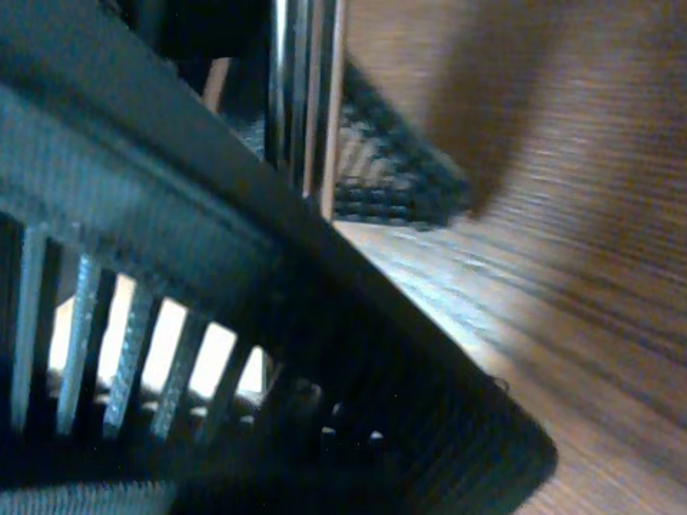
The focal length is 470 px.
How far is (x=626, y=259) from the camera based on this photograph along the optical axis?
0.11m

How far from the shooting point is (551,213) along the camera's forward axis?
0.12m

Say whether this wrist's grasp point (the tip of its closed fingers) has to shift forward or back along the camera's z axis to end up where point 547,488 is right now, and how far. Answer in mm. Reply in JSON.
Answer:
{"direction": "forward", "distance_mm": 24}

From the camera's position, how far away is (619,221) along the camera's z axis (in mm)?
108

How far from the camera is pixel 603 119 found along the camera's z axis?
0.11 meters

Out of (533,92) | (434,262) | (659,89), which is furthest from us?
(434,262)

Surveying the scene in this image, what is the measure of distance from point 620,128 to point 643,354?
0.162 feet

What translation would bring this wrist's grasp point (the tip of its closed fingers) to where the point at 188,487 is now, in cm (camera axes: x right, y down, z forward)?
(-0.6, -1.1, -4.8)

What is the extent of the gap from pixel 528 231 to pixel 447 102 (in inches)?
1.88

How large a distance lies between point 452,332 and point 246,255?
0.11 m

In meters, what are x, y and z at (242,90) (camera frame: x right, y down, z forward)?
(-0.029, -0.047, 0.129)

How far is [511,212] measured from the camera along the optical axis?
12.7cm

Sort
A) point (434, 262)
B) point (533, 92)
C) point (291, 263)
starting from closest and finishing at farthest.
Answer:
point (291, 263), point (533, 92), point (434, 262)

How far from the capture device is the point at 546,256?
12.0 centimetres

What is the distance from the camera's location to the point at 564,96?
11.8cm

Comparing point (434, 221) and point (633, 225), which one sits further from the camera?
point (434, 221)

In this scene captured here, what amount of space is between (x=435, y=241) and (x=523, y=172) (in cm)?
3.3

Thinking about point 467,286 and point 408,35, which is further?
point 408,35

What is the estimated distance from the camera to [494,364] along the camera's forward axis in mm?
130

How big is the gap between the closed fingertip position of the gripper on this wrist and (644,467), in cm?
7.4

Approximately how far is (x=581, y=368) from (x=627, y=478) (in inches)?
0.93

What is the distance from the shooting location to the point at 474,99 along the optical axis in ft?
0.45

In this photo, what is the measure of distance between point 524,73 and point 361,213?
5.7 centimetres

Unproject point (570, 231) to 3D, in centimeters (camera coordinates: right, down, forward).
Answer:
(5.4, -0.6, 11.6)

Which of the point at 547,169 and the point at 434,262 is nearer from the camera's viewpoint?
the point at 547,169

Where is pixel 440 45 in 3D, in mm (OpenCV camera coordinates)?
(30, -66, 147)
